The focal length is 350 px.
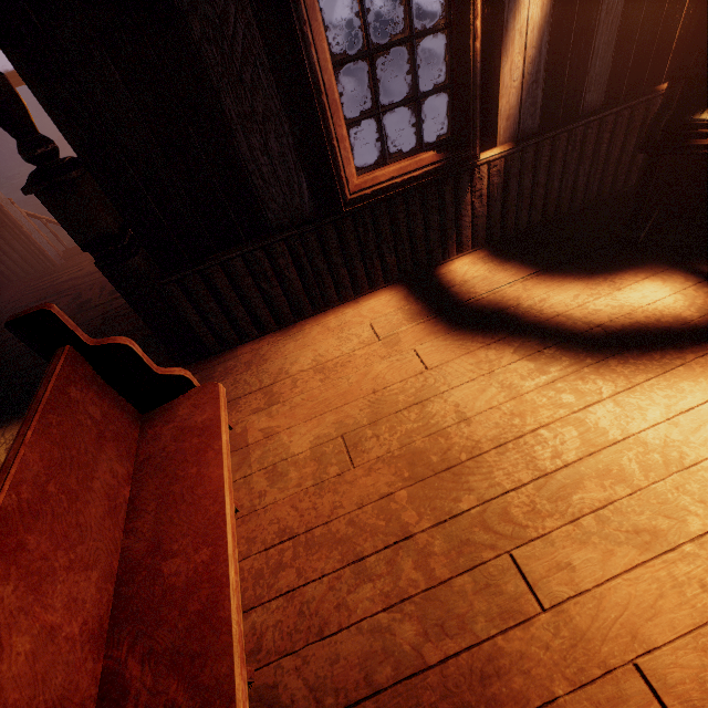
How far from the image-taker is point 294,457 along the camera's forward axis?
2352 mm

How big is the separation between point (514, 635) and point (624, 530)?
0.71 m

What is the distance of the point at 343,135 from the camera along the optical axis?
248 centimetres

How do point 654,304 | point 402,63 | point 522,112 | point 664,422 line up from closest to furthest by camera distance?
point 664,422 → point 654,304 → point 522,112 → point 402,63

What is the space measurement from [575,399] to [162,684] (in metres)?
2.40

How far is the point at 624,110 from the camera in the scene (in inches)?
120

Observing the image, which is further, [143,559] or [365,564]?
[365,564]

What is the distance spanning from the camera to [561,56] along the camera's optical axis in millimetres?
2658

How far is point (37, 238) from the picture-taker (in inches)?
226

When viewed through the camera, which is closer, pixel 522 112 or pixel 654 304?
pixel 654 304

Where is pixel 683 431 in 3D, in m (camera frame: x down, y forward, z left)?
(0.42, 1.90, -1.77)

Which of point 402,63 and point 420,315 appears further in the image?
point 402,63

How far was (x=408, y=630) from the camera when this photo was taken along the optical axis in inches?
62.8

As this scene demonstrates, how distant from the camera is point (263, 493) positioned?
2.22 metres

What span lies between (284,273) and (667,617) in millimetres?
3005

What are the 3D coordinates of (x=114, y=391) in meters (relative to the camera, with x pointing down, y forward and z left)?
(0.21, 2.04, 1.38)

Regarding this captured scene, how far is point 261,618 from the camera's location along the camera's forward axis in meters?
1.76

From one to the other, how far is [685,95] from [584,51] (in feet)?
2.55

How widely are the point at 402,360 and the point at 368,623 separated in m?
1.65

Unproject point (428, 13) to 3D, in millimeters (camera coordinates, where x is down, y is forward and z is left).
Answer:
(-11208, 11664, -2460)

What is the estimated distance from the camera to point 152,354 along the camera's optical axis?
3.53 meters

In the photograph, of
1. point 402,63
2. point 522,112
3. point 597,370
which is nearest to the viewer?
point 597,370

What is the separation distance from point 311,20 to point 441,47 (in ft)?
73.4
